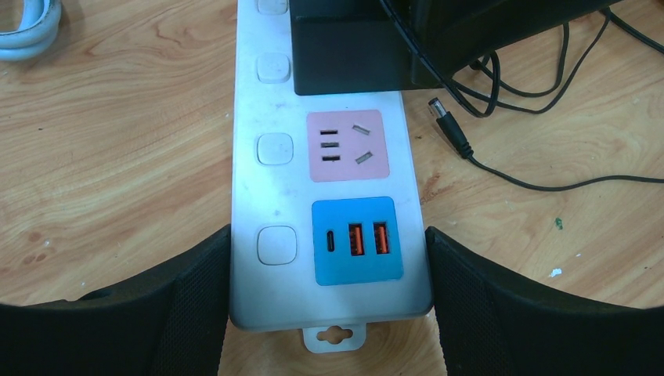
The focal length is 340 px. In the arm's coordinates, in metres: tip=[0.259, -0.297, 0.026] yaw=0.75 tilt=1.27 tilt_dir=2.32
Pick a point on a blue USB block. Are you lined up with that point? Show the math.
Blue USB block: at (355, 231)
Going straight down, the gripper lands at: (336, 233)
Gap right in the picture ≈ 0.007 m
Gap up in the picture ≈ -0.004 m
Picture right, in the arm's axes = (cos(yaw), sin(yaw)) = (cos(0.75), sin(0.75)) = (0.732, 0.682)
Picture up, in the arm's axes = (-sin(yaw), cos(yaw)) = (-0.682, 0.732)
Move = gap right * picture right + gap up * picture up = 0.007 * (0.732, 0.682) + (-0.004) * (-0.682, 0.732) = (0.008, 0.002) m
Target = tip + move = (0.259, -0.297) + (0.008, 0.002) = (0.267, -0.295) m
Length of the move = sqrt(0.008^2 + 0.002^2) = 0.008 m
Lined up (within 0.02 m)? 0.008 < 0.02, so yes
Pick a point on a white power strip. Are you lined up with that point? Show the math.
White power strip: at (330, 266)
Going straight down, the gripper lands at: (336, 233)
Gap right in the picture ≈ -0.003 m
Gap up in the picture ≈ -0.018 m
Picture right, in the arm's axes = (cos(yaw), sin(yaw)) = (cos(0.75), sin(0.75)) = (0.732, 0.682)
Picture up, in the arm's axes = (-sin(yaw), cos(yaw)) = (-0.682, 0.732)
Move = gap right * picture right + gap up * picture up = -0.003 * (0.732, 0.682) + (-0.018) * (-0.682, 0.732) = (0.010, -0.015) m
Target = tip + move = (0.259, -0.297) + (0.010, -0.015) = (0.269, -0.312) m
Length of the move = sqrt(0.010^2 + (-0.015)^2) = 0.018 m
Lined up (within 0.02 m)? 0.018 < 0.02, so yes
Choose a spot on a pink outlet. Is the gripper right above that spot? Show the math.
Pink outlet: at (347, 132)
Going straight down, the gripper lands at: (336, 233)
Gap right in the picture ≈ 0.003 m
Gap up in the picture ≈ 0.040 m
Picture right, in the arm's axes = (cos(yaw), sin(yaw)) = (cos(0.75), sin(0.75)) = (0.732, 0.682)
Picture up, in the arm's axes = (-sin(yaw), cos(yaw)) = (-0.682, 0.732)
Move = gap right * picture right + gap up * picture up = 0.003 * (0.732, 0.682) + 0.040 * (-0.682, 0.732) = (-0.025, 0.031) m
Target = tip + move = (0.259, -0.297) + (-0.025, 0.031) = (0.234, -0.266) m
Length of the move = sqrt((-0.025)^2 + 0.031^2) = 0.040 m
Lined up (within 0.02 m)? 0.040 >= 0.02, so no
